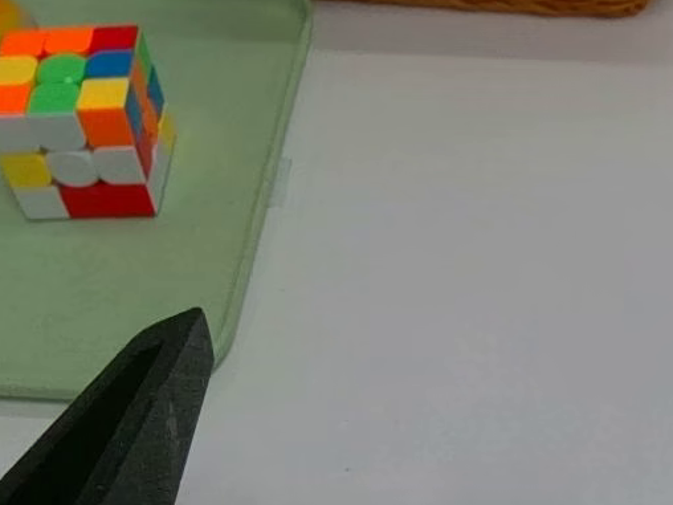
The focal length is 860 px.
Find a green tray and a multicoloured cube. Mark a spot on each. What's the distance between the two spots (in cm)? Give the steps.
Green tray: at (9, 298), depth ≈ 33.9 cm
Multicoloured cube: at (74, 117), depth ≈ 32.2 cm
Difference across the image ≈ 7.5 cm
Depth difference = 33.9 - 32.2 = 1.7 cm
Distance = √(difference across the image² + depth difference²) = √(7.5² + 1.7²) = 7.7 cm
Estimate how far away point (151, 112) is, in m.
0.362
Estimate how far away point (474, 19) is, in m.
0.462
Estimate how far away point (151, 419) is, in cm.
9.8
